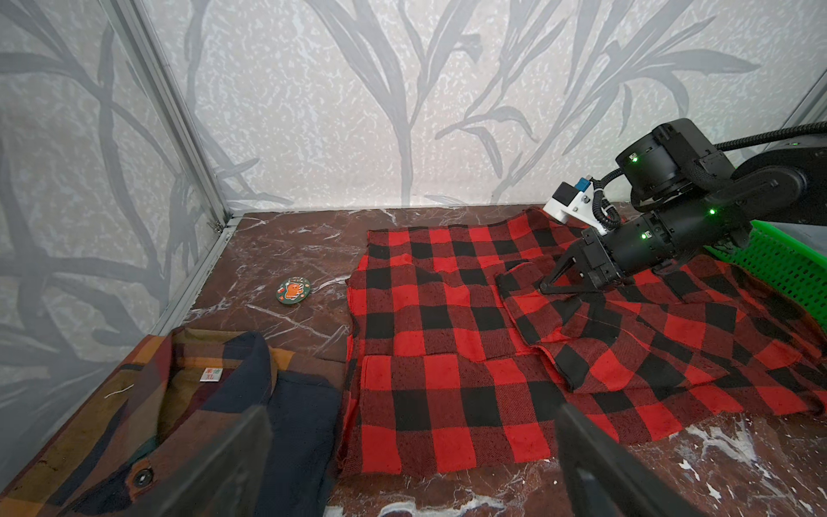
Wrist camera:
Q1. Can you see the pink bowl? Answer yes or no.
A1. No

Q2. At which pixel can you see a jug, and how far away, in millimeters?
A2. The camera can't see the jug from here.

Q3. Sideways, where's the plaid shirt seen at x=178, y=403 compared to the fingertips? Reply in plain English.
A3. The left/right displacement of the plaid shirt seen at x=178, y=403 relative to the tool tip is 234 mm left.

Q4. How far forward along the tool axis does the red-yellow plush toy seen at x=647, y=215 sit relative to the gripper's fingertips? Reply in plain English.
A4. I don't see any red-yellow plush toy in this image.

